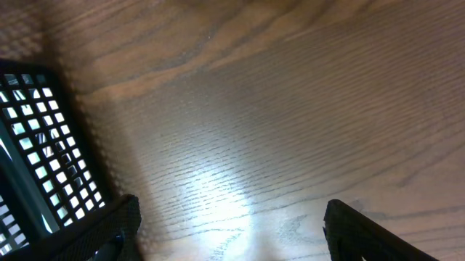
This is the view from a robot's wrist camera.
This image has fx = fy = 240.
* **end effector lateral offset to the black basket at pixel (x=40, y=145):** Left 154 mm
* **sensor-to-black basket at pixel (x=40, y=145) distance:** 188 mm
